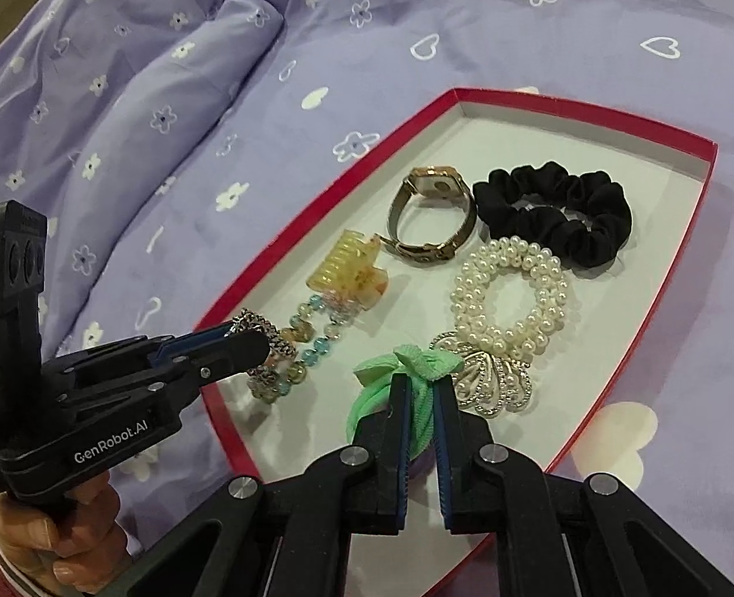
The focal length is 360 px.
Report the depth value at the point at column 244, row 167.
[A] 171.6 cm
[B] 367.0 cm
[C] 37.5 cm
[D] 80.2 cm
C
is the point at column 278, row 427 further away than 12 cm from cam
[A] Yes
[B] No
A
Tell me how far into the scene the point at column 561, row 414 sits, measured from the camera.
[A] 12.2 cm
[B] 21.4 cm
A
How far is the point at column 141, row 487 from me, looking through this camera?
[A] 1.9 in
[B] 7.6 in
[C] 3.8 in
B
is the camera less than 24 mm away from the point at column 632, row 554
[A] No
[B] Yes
A
